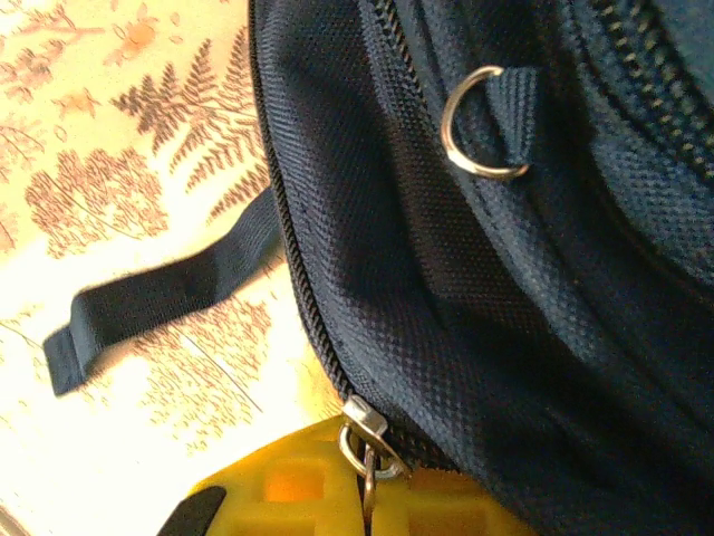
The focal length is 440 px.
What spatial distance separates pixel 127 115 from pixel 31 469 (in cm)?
15.4

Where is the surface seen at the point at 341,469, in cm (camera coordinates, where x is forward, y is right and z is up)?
(6.8, -0.3, -3.2)

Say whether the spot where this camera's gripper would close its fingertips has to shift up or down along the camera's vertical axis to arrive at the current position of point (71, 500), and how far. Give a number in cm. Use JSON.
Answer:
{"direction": "down", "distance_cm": 5.2}

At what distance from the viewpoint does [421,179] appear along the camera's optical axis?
0.333 feet

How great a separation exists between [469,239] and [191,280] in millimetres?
119

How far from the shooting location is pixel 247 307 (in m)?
0.169

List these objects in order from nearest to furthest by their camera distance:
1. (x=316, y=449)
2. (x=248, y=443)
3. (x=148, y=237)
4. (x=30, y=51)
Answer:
(x=316, y=449) → (x=248, y=443) → (x=148, y=237) → (x=30, y=51)

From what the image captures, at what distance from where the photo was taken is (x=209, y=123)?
0.628 ft

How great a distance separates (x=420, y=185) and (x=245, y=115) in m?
0.118

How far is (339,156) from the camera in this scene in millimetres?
101

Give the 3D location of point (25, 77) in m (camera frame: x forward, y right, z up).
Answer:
(0.214, -0.167, 0.094)

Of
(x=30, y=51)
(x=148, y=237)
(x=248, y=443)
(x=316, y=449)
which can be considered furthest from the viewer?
(x=30, y=51)

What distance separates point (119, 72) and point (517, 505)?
9.34 inches

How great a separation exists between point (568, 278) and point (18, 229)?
0.225 metres

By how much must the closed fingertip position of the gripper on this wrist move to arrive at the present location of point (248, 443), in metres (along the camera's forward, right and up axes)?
(0.064, -0.042, -0.028)

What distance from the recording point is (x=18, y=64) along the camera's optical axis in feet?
0.713

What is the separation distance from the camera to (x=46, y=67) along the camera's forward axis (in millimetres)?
214

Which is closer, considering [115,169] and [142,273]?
[142,273]

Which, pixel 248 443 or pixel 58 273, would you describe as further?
pixel 58 273

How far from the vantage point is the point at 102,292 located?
168 mm

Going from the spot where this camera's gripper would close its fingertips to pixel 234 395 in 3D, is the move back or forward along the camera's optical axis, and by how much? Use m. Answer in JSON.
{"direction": "forward", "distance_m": 0.069}

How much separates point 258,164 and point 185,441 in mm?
112

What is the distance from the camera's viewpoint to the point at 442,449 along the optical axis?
0.070 meters

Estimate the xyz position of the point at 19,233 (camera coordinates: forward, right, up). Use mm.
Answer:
(194, -154, 15)

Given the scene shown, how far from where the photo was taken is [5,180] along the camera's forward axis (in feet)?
0.663

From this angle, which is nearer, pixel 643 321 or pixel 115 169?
pixel 643 321

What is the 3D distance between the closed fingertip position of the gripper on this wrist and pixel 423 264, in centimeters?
3.9
